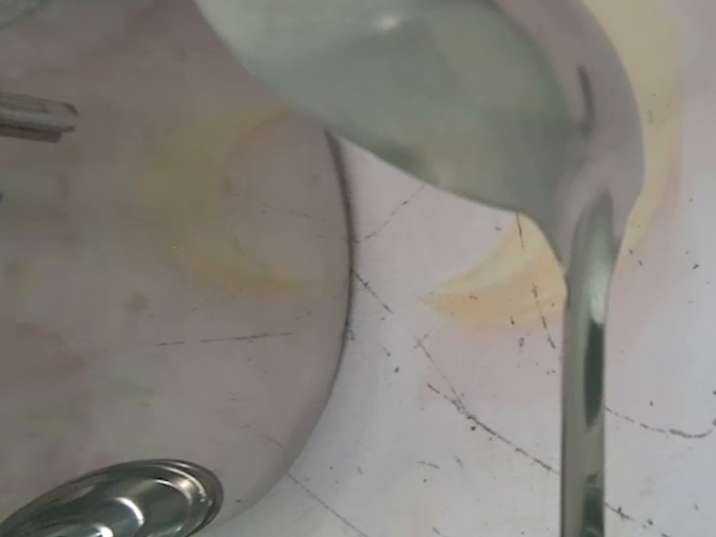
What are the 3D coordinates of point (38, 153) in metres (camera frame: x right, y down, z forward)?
(-0.081, -0.030, 0.206)

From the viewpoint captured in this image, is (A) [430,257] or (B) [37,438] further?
(A) [430,257]

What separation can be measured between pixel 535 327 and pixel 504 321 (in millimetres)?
14

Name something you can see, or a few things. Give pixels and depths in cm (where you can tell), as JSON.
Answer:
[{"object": "spoon", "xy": [587, 367]}, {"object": "pot", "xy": [67, 299], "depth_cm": 20.6}]

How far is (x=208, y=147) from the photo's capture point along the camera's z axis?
0.244 m

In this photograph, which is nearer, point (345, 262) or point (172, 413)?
point (172, 413)

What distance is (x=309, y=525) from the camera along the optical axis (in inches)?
12.47

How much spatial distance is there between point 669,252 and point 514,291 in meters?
0.062

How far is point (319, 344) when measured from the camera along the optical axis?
0.278 metres

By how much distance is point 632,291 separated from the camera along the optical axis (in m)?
0.204

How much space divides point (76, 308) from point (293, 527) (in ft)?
0.529

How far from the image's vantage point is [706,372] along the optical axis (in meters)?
0.188

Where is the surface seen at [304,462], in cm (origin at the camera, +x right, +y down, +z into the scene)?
(-2.0, 8.2, 31.7)

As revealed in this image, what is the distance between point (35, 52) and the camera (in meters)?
0.212

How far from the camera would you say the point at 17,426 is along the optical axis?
20.2 centimetres

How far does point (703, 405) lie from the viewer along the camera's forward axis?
7.44 inches

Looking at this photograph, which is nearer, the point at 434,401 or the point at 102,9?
the point at 102,9

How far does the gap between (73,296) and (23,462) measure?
42mm
